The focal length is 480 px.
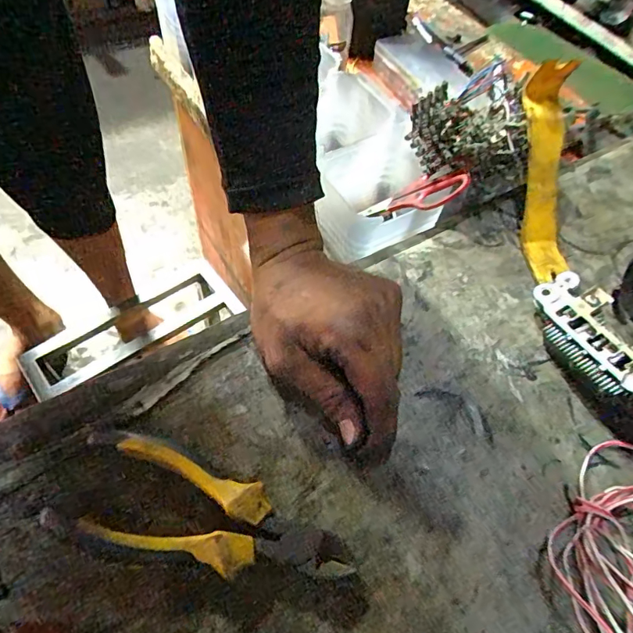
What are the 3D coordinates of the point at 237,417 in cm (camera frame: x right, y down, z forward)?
(-4.9, 6.2, 29.6)

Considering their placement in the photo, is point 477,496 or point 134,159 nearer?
point 477,496

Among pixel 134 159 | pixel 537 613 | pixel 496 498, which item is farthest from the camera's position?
pixel 134 159

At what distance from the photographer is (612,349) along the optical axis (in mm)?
303

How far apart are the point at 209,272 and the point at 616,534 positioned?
63.3 cm

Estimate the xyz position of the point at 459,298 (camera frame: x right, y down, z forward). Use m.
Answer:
(0.109, -0.013, 0.364)

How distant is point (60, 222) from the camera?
0.702 metres

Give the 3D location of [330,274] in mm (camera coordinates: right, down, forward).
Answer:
(8, -25, 292)

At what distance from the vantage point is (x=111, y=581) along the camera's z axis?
0.784 feet

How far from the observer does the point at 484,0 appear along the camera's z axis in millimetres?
1916

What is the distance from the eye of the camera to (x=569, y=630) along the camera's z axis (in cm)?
24.5

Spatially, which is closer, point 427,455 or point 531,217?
point 427,455

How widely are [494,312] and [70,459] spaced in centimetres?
29.8

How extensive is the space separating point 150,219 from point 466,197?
0.889 metres

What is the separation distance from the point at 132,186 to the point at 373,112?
879mm

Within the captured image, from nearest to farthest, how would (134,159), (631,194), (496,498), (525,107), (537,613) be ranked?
(537,613) → (496,498) → (525,107) → (631,194) → (134,159)

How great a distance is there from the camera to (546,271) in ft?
1.242

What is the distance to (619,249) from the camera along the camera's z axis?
404mm

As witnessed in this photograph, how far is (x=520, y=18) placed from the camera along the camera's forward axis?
172.8 cm

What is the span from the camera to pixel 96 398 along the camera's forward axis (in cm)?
29.6

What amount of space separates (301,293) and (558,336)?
0.183 metres

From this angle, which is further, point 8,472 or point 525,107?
point 525,107

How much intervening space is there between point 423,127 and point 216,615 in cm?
36.3
